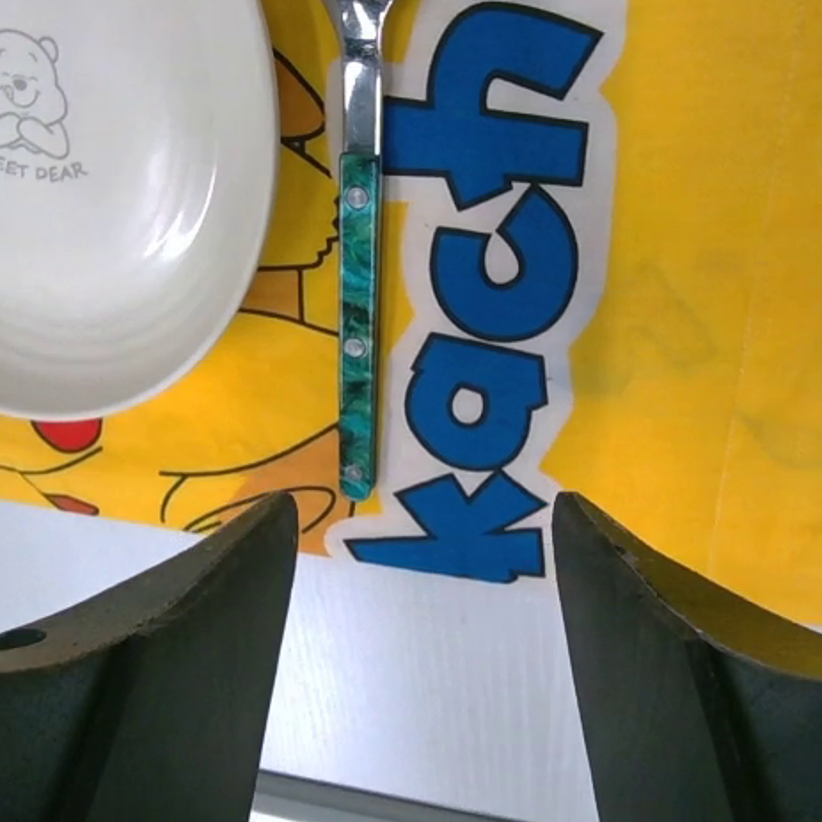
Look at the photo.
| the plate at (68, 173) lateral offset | left: 11.7 cm |
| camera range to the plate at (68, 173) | 22.5 cm |
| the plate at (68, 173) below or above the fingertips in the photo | above |
